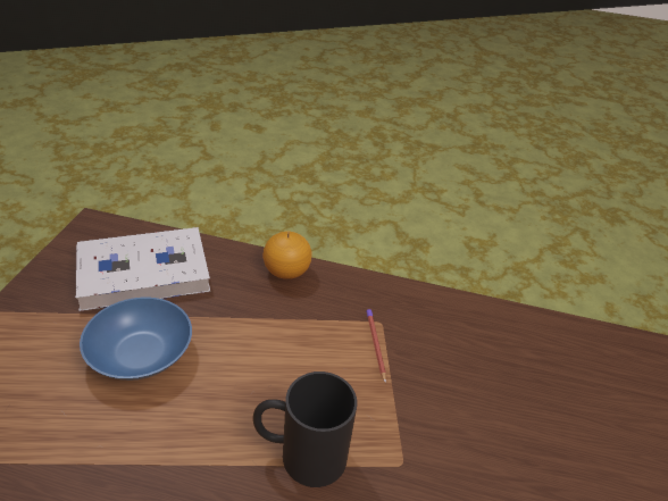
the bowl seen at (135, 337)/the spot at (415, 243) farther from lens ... spot at (415, 243)
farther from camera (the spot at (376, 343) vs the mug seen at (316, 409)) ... spot at (376, 343)
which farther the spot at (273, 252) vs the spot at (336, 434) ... spot at (273, 252)
